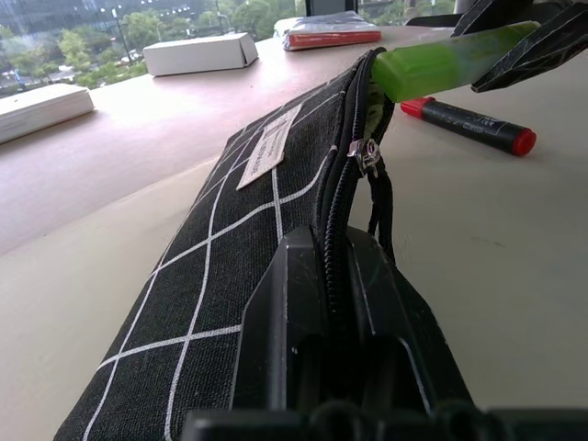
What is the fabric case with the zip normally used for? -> It is normally used to store and carry small items such as pens and pencils.
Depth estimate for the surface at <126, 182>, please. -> Around 10.4 in
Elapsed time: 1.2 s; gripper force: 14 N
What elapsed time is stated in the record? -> 1.2 s
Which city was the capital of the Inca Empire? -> Cusco
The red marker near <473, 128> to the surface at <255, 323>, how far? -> Around 9.6 in
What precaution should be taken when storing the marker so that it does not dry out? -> Keep its cap firmly closed.
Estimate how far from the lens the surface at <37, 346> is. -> Around 5.9 in
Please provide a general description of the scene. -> A black fabric pouch with a white grid pattern is in the foreground, with dark gripper parts near its zip and a bright green object at its far end. A black marker with red ends lies on the pale tabletop, and white boxes and a flat package rest farther back. Trees are visible through the windows beyond.
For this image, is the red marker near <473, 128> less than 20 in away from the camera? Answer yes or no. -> Yes
